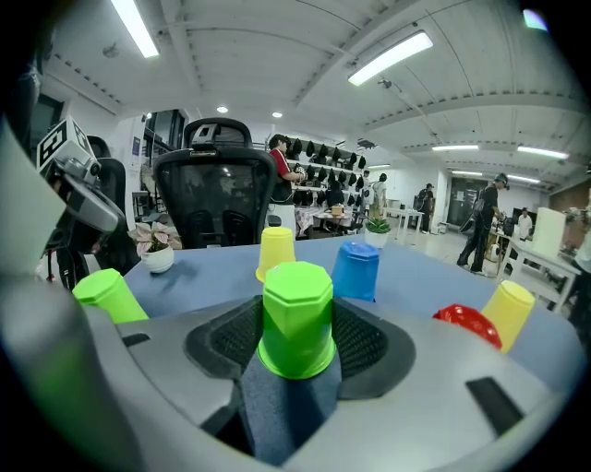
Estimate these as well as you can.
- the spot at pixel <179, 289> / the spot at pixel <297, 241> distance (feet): 1
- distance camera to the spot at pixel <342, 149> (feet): 8
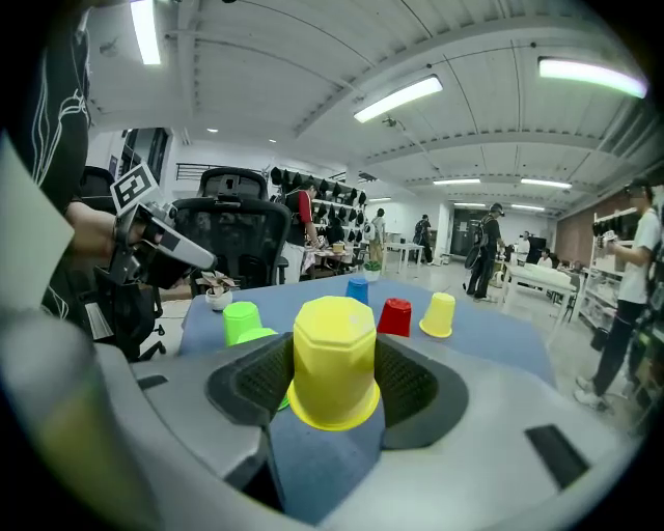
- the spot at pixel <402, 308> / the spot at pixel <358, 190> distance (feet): 11
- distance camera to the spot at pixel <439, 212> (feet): 16
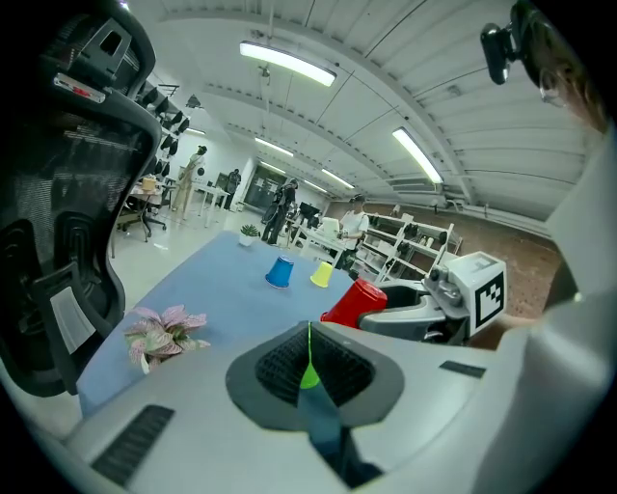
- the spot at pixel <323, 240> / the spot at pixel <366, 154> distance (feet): 9
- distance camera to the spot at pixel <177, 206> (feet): 8
